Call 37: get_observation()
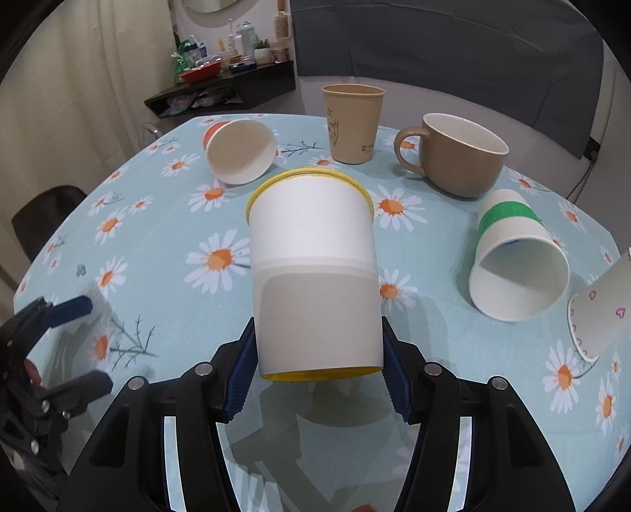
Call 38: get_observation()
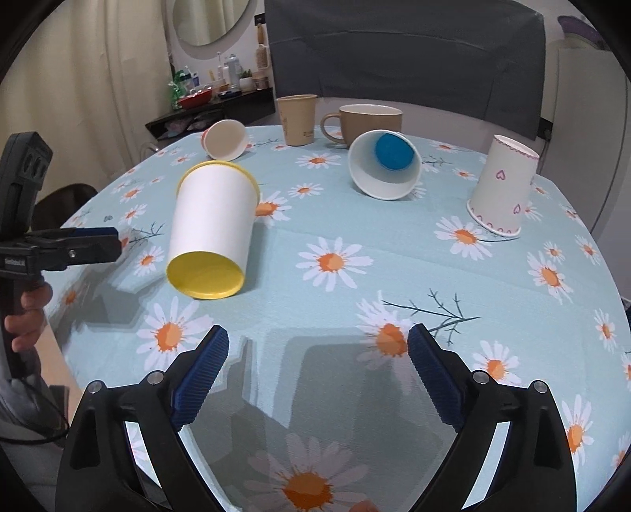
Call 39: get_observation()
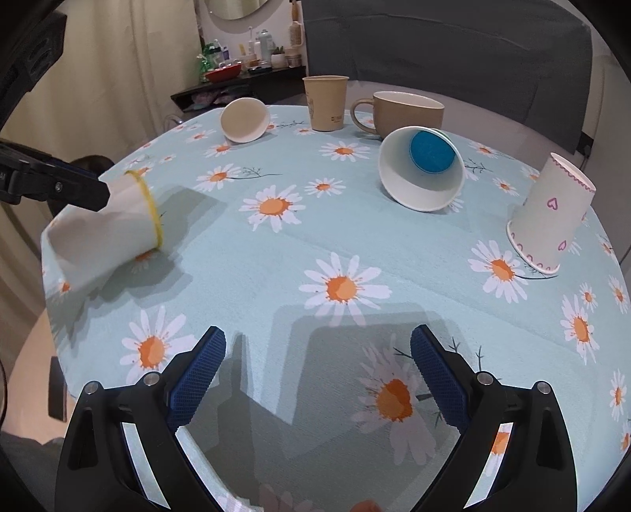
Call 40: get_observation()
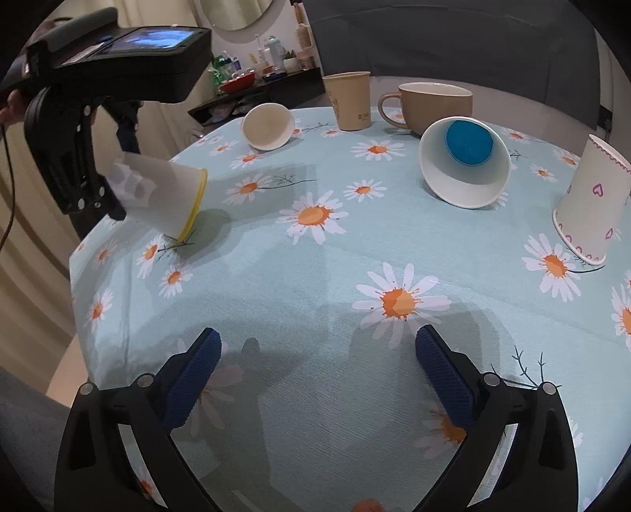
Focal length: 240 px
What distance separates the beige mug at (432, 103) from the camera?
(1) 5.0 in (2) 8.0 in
(2) 8.0 in
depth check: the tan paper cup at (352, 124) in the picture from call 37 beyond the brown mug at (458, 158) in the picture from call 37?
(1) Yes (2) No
(1) Yes
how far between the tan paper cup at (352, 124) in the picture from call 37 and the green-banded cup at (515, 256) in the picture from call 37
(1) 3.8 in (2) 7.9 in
(2) 7.9 in
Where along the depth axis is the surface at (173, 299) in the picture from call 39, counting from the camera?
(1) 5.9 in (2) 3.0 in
(1) 5.9 in
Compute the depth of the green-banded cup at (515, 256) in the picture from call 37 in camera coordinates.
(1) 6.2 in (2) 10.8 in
(1) 6.2 in
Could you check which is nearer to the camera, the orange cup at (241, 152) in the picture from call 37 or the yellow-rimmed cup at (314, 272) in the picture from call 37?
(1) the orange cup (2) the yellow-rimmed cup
(2) the yellow-rimmed cup
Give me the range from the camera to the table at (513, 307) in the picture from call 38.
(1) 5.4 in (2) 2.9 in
(1) 5.4 in
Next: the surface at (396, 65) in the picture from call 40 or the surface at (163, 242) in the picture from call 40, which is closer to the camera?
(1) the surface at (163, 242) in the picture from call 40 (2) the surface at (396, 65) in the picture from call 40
(1) the surface at (163, 242) in the picture from call 40
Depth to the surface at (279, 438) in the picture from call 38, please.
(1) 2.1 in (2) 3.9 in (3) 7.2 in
(2) 3.9 in
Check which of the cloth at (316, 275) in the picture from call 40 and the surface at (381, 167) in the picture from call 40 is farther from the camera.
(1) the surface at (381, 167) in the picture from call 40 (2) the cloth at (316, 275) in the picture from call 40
(1) the surface at (381, 167) in the picture from call 40
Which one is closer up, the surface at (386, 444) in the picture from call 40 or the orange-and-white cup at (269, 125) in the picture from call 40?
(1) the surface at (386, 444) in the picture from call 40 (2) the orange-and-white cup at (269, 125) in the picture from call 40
(1) the surface at (386, 444) in the picture from call 40
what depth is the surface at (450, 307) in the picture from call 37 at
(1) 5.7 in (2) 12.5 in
(1) 5.7 in
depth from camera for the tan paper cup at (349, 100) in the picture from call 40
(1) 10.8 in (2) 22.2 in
(1) 10.8 in
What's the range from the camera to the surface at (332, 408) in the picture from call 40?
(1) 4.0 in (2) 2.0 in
(1) 4.0 in
